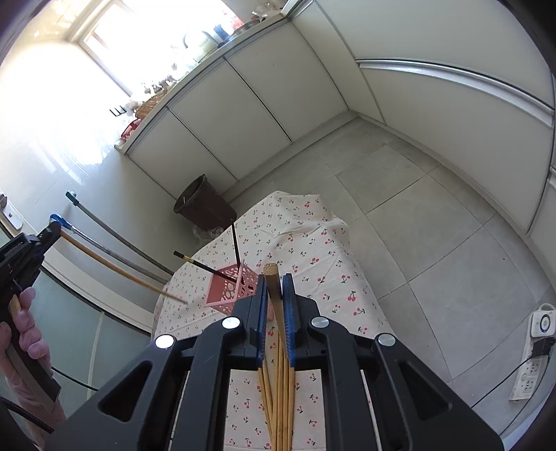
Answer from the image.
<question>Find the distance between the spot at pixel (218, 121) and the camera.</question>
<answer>40.7 in</answer>
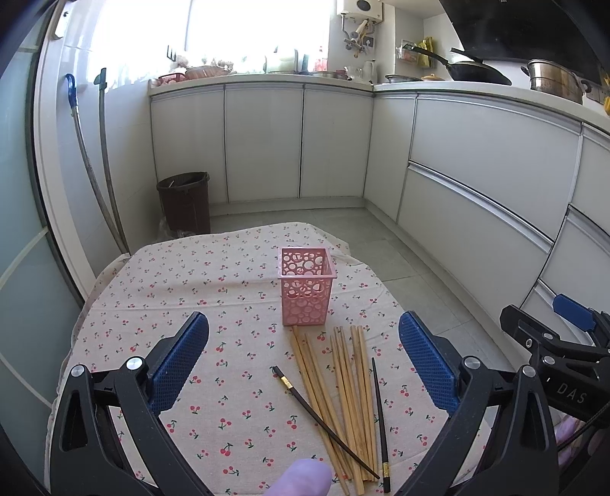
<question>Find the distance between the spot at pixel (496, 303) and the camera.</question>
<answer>21.8 in</answer>
